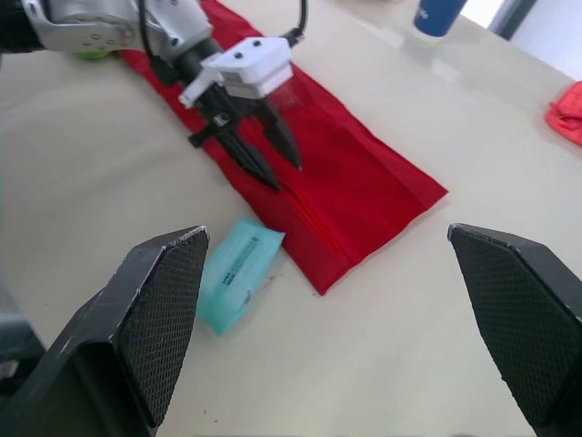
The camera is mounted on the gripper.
the point at (368, 29) z distance from camera: 56.7 centimeters
the point at (486, 100) distance from lens: 51.3 centimeters
front-most of the point at (169, 255), the point at (555, 154): the point at (169, 255)
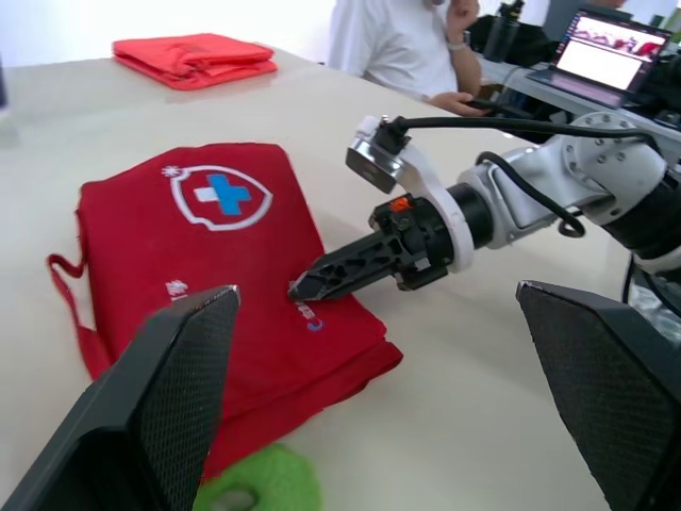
the point at (142, 182) z distance from camera: 24.5 centimeters
the point at (169, 490) distance from lens: 6.4 centimeters
front-most of the point at (616, 69), the point at (414, 345): the point at (414, 345)
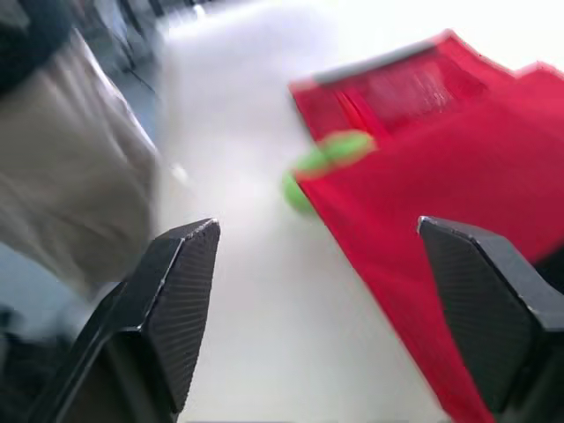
the point at (461, 69) z distance from camera: 30.6 centimeters
the point at (453, 41) distance from lens: 34.6 centimeters
front-most of the point at (473, 272), the point at (348, 155): the point at (473, 272)
